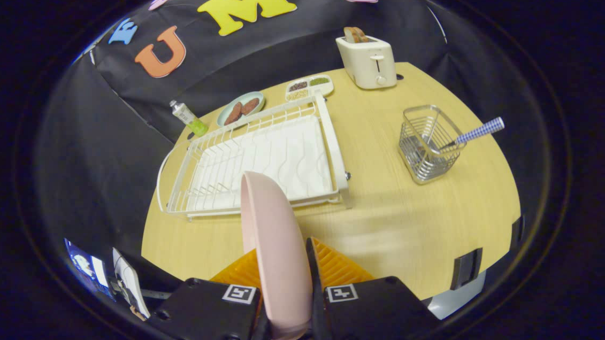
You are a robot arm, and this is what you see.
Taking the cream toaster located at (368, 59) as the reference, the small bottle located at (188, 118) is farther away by 0.190 m.
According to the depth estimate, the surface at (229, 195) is 0.347 m from the camera.
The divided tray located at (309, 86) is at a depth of 0.507 m.
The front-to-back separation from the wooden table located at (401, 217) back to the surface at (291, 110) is 0.241 m.
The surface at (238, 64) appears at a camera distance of 0.566 m.
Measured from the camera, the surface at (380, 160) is 0.286 m away.
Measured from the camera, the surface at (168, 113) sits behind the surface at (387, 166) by 0.416 m.
